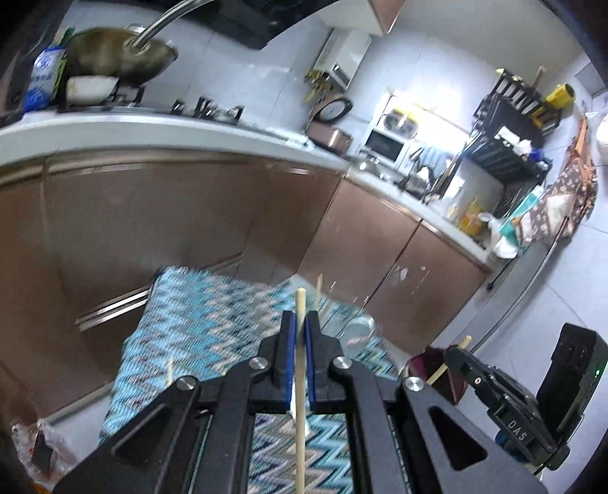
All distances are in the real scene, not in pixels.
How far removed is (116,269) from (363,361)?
588 mm

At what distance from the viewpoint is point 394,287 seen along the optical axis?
44.85 inches

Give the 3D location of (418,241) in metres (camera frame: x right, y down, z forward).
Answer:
(0.570, -0.068, 1.023)

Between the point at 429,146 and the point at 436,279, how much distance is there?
30.34 inches

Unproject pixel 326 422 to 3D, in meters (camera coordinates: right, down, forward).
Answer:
(0.048, 0.302, 0.343)

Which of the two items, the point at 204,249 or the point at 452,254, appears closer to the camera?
the point at 204,249

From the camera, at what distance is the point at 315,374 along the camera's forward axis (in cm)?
8.1

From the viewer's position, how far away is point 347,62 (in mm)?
1132

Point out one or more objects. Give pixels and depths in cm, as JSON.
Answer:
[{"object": "pale wooden chopstick", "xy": [300, 418], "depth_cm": 10.4}, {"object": "teal zigzag cloth", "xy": [198, 323], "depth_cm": 42.1}]

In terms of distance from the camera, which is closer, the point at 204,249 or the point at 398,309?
the point at 204,249

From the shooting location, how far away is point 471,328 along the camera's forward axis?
0.800 meters

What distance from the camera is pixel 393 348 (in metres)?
1.203

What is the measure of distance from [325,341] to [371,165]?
4.026ft

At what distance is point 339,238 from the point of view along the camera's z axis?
1223mm

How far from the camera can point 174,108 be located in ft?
1.313

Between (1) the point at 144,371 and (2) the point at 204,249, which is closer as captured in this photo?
(1) the point at 144,371

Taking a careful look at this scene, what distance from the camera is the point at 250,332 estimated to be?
46.0 cm

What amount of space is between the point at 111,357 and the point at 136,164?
0.505 meters
